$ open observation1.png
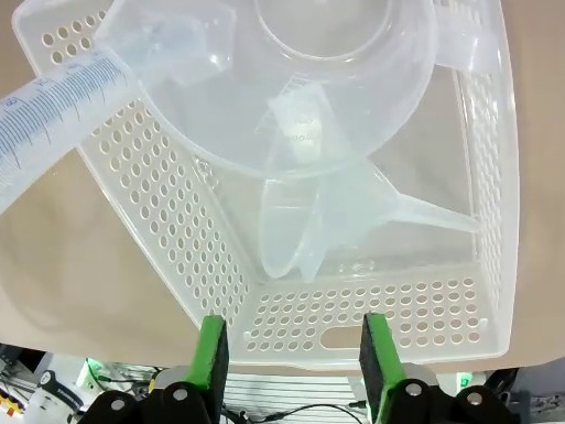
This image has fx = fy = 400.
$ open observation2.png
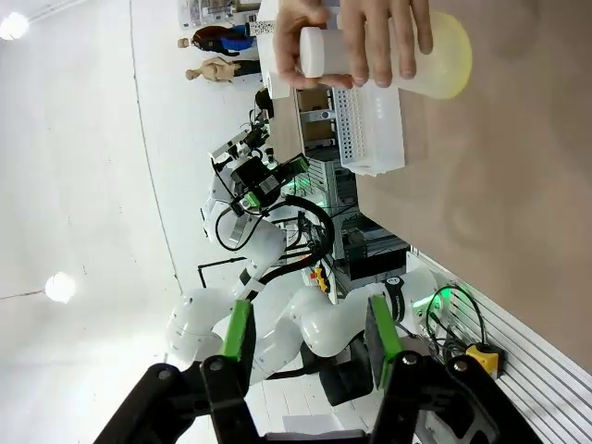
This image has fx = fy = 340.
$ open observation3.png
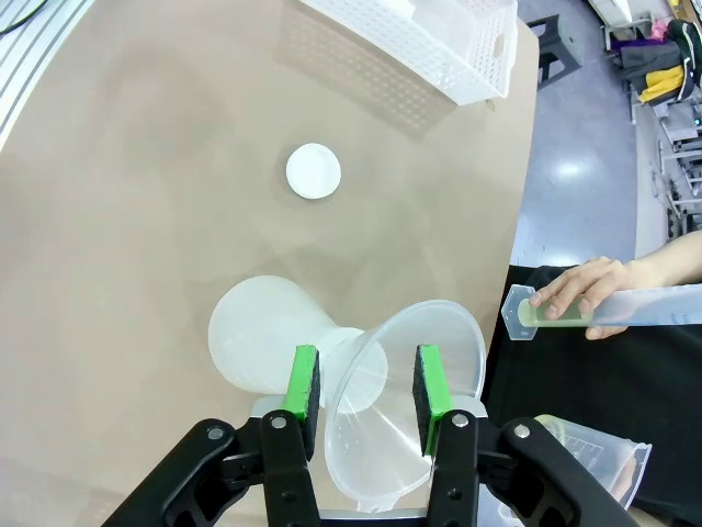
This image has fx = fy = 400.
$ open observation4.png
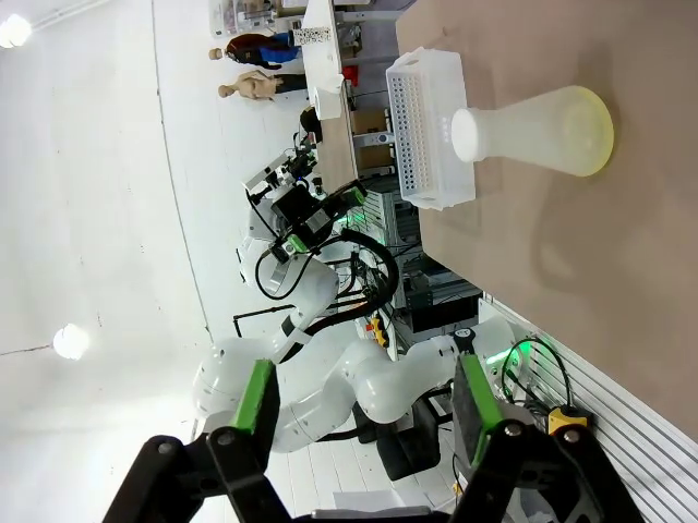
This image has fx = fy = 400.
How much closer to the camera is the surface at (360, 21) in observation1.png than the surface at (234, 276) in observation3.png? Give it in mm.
138mm
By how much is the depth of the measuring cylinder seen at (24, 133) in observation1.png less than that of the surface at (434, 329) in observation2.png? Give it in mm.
733mm
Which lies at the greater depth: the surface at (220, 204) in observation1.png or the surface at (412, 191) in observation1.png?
the surface at (220, 204) in observation1.png
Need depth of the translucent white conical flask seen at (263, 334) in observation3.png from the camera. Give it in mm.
about 344mm
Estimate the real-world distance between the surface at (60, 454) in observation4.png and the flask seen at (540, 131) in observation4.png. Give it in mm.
about 4348mm
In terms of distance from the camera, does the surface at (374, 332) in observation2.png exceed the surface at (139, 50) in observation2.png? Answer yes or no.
no
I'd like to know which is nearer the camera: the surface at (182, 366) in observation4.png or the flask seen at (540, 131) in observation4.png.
the flask seen at (540, 131) in observation4.png
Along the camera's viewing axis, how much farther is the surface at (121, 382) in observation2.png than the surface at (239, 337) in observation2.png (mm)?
about 2855mm
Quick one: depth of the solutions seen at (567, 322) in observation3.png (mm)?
about 350mm
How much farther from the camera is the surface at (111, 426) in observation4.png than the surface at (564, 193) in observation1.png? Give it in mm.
3011mm
